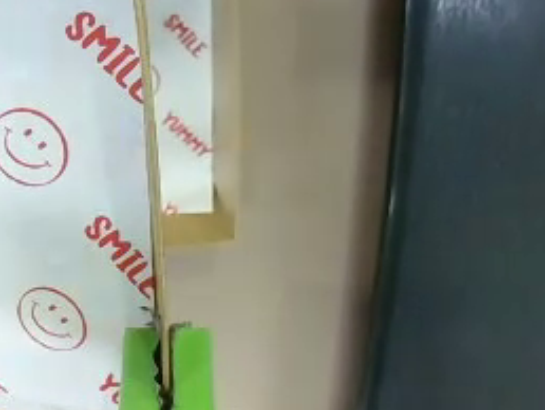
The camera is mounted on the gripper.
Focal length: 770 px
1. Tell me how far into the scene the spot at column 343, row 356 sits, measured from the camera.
394 mm
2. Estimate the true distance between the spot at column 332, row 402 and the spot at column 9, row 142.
303 mm
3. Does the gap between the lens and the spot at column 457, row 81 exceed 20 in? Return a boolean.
false
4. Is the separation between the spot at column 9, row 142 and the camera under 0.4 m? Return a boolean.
true
